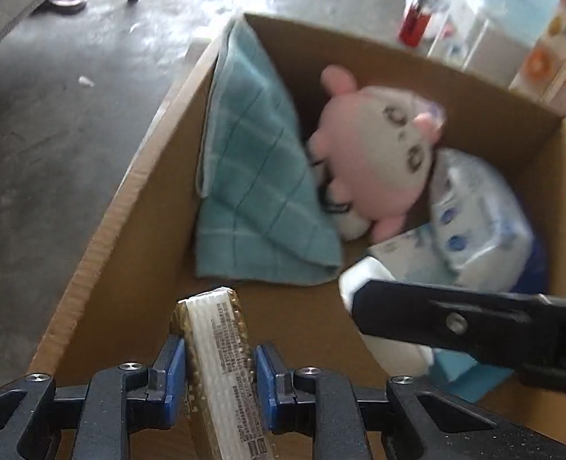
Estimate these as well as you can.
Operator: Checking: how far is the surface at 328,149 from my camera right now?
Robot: 29.1 cm.
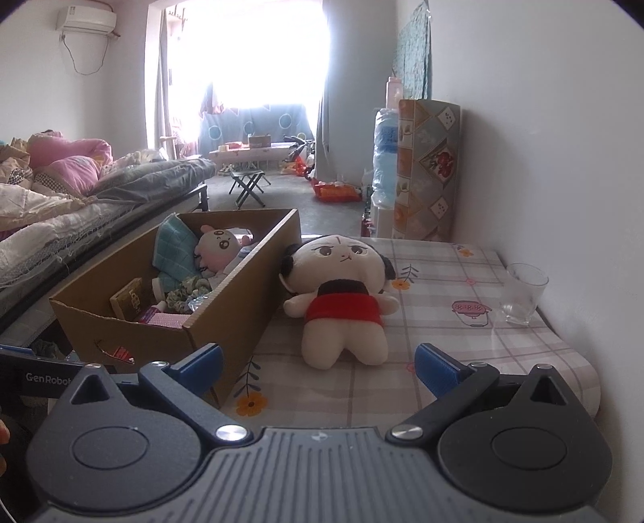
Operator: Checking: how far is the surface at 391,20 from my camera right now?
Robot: 182.5 cm.
